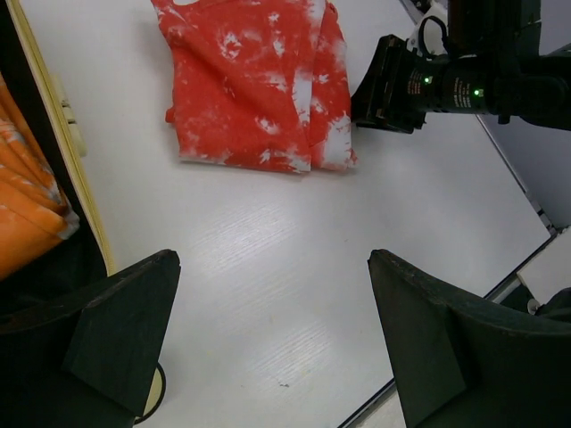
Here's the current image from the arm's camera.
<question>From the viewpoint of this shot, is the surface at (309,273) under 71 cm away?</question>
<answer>Yes.</answer>
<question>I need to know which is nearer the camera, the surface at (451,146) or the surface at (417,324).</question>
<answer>surface at (417,324)</answer>
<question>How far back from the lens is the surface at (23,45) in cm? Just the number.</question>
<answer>28.4</answer>
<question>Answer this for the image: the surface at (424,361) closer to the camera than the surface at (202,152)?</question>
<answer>Yes.</answer>
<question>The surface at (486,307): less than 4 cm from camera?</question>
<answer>No.</answer>
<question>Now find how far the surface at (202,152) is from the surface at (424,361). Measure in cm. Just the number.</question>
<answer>35.7</answer>
